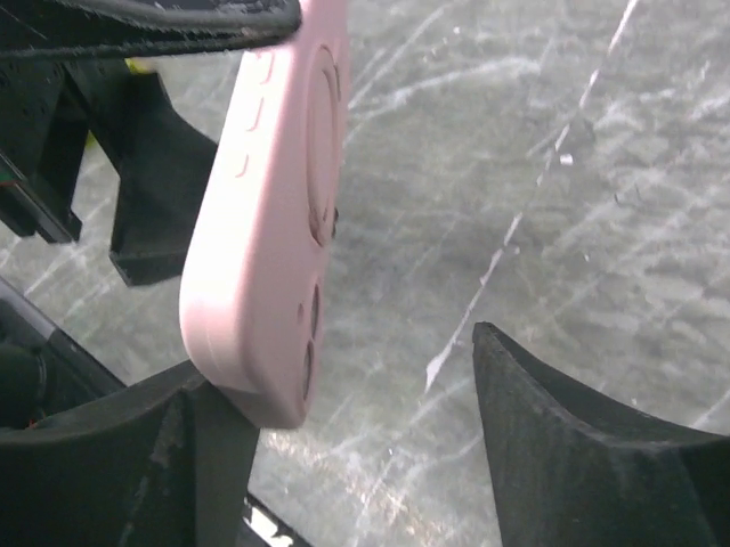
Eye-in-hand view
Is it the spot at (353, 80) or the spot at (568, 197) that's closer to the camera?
spot at (568, 197)
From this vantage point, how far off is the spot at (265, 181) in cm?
9.3
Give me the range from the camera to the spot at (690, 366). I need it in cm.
22.2
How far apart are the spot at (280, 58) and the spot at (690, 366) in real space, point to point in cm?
22.4
